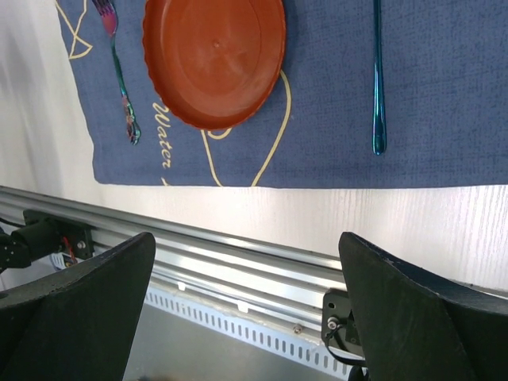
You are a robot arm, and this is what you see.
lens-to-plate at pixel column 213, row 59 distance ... 13 in
